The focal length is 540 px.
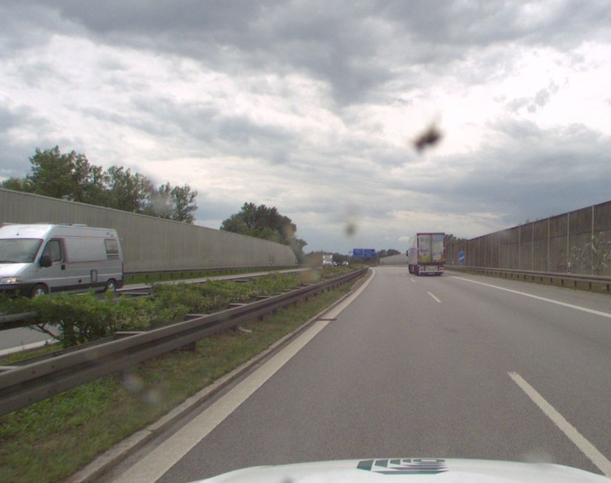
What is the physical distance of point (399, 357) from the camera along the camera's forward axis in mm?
8357

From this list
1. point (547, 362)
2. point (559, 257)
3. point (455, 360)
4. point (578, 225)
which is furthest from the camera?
point (559, 257)

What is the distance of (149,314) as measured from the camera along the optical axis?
7.37 metres

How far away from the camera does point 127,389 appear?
616 cm

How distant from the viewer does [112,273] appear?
64.5ft

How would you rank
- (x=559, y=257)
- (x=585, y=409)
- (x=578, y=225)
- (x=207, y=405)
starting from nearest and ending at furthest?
(x=585, y=409)
(x=207, y=405)
(x=578, y=225)
(x=559, y=257)

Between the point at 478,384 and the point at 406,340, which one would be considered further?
the point at 406,340

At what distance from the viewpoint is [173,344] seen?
6735 mm

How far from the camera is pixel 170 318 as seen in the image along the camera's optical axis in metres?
7.44

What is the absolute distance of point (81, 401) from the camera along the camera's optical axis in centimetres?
545

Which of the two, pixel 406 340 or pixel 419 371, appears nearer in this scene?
pixel 419 371

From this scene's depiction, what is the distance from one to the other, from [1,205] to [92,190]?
55.7 metres

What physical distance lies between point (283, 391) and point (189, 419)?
1.25 metres

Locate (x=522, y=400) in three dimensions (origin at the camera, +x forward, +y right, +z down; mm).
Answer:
(5443, 2347, 1686)

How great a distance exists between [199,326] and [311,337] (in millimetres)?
3716

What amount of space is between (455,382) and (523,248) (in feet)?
126

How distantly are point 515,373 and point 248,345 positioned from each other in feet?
14.3

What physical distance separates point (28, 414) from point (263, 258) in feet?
251

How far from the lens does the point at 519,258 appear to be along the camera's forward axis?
139 ft

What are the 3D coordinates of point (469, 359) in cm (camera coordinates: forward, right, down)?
(782, 252, 177)

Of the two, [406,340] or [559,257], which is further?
[559,257]

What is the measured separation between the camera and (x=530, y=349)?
8356 millimetres

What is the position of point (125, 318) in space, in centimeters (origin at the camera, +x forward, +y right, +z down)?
(719, -216, 96)
